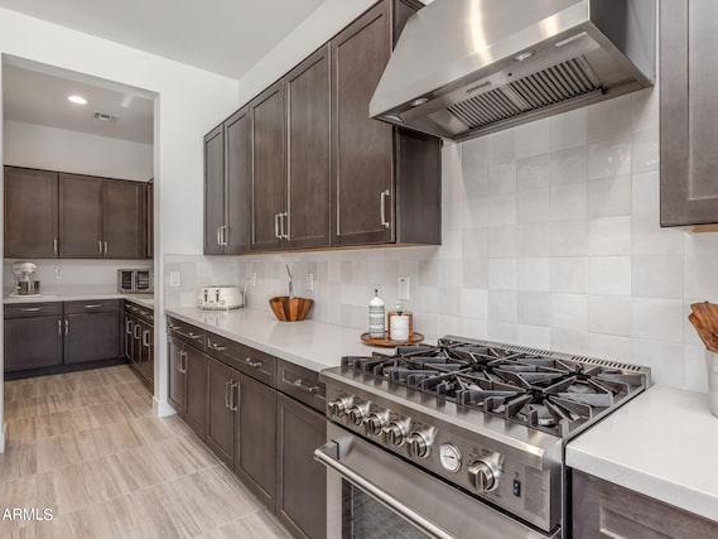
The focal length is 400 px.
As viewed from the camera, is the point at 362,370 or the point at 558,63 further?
the point at 362,370

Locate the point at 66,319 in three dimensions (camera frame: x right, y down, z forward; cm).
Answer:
(-328, 57, 460)

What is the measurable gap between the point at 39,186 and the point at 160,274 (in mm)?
2680

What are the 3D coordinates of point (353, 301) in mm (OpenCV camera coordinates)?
(-28, 183, 2352)

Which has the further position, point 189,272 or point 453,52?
point 189,272

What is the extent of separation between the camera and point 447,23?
1.32m

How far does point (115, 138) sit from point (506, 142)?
5511 millimetres

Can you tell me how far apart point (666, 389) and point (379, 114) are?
1.26 m

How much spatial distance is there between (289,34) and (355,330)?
7.38ft

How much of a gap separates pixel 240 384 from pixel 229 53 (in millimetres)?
2627

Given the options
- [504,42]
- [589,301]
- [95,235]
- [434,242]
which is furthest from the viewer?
[95,235]

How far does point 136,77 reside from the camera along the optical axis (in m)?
3.22

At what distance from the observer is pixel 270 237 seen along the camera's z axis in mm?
2569

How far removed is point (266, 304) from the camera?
127 inches

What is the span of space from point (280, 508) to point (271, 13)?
2949 millimetres

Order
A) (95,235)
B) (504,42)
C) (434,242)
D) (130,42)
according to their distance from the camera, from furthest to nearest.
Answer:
(95,235)
(130,42)
(434,242)
(504,42)

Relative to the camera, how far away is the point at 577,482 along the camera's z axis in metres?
0.82

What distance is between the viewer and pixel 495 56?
1057 mm

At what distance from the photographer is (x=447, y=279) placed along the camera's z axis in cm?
183

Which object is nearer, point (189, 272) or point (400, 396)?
point (400, 396)

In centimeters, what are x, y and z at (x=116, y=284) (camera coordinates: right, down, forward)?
(-327, 20, 552)

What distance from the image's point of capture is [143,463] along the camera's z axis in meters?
2.55

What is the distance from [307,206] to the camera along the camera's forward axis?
220 cm
